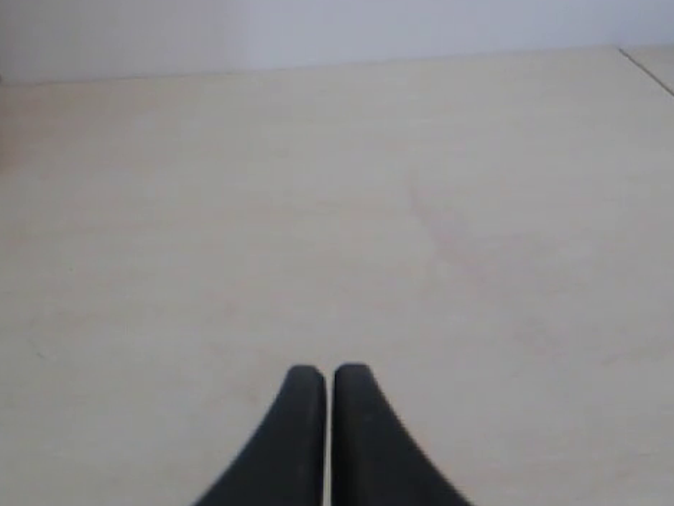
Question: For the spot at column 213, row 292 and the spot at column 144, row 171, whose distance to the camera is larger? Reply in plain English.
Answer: It's the spot at column 144, row 171.

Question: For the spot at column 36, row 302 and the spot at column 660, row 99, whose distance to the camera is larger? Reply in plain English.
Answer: It's the spot at column 660, row 99.

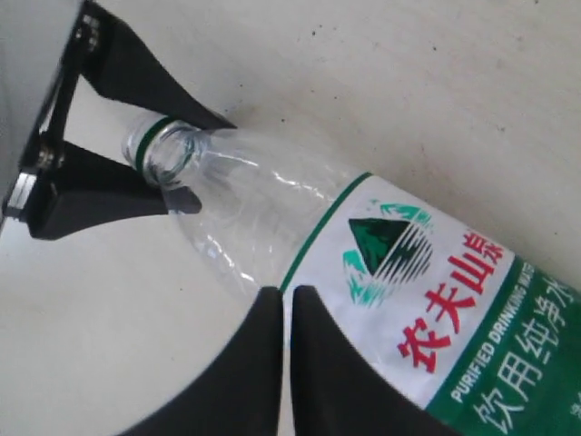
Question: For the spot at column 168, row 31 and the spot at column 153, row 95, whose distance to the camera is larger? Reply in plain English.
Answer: It's the spot at column 168, row 31.

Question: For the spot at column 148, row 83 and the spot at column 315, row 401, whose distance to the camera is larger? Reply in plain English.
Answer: It's the spot at column 148, row 83.

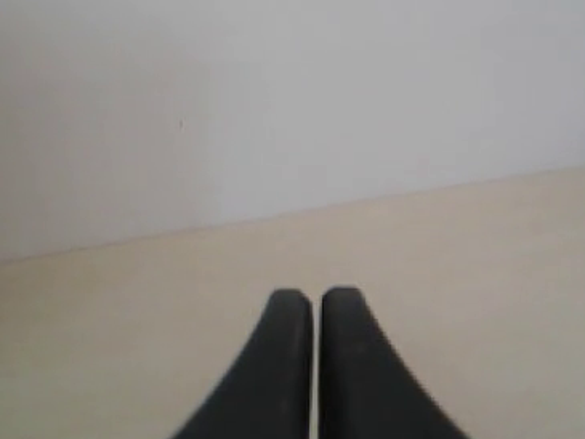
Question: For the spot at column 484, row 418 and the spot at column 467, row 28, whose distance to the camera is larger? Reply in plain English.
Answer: It's the spot at column 467, row 28.

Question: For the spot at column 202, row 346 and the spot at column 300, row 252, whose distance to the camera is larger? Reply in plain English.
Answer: It's the spot at column 300, row 252.

